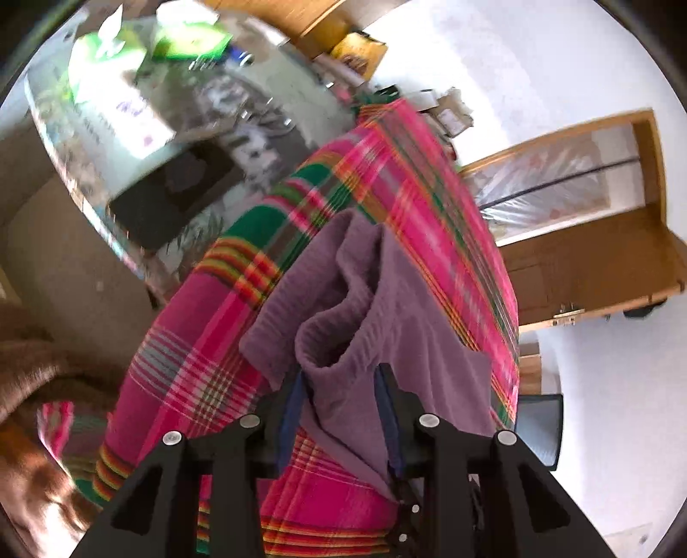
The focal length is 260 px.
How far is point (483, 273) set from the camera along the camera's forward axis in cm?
48.4

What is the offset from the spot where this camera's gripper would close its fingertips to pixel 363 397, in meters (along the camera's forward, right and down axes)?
(0.034, 0.015, 0.029)

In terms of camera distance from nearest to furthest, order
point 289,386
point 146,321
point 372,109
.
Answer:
point 289,386 → point 372,109 → point 146,321

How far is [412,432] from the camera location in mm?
72

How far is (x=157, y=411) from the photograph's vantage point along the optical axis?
0.095 meters

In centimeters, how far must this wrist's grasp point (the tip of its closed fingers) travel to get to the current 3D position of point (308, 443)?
6.2

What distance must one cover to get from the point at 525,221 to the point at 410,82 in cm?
132.6

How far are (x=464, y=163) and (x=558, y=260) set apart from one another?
87.1 centimetres

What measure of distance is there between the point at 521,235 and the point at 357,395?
85.00 inches

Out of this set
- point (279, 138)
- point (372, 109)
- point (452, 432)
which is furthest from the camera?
point (372, 109)

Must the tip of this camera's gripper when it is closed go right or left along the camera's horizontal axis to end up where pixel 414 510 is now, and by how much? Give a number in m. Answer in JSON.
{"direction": "right", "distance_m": 0.059}

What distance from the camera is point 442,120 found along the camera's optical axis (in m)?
0.969

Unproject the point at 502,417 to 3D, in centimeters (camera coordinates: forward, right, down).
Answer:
(45.6, 35.3, 25.7)

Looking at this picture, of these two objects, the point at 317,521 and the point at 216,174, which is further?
the point at 216,174

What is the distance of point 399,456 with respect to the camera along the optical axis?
6.6 cm

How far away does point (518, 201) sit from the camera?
148.3 cm

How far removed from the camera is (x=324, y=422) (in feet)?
0.480

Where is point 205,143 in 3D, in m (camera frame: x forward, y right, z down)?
(0.247, -0.166, -0.193)

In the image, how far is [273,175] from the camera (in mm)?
316

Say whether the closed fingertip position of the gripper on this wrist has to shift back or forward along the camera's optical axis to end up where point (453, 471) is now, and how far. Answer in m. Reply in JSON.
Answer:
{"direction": "back", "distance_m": 0.078}

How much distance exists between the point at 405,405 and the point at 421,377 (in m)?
0.124

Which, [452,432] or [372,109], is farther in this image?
[372,109]

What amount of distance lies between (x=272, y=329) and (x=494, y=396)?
46.7 centimetres

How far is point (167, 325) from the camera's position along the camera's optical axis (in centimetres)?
11.5

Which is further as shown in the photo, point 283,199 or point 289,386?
point 283,199

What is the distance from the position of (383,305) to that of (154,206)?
0.236 metres

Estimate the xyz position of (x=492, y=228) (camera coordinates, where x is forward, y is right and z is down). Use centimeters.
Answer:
(176.3, 118.7, -56.5)
